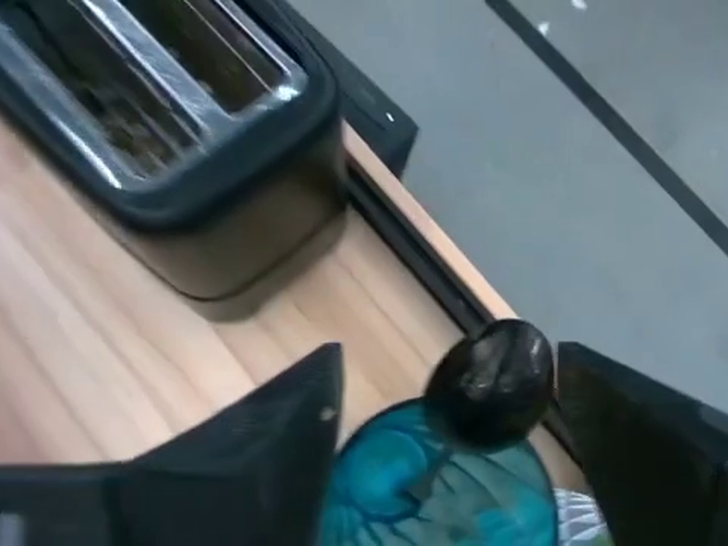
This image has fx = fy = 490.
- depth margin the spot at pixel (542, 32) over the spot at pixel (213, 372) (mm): 1149
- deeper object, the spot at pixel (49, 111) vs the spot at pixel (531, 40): spot at pixel (531, 40)
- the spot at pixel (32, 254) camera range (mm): 348
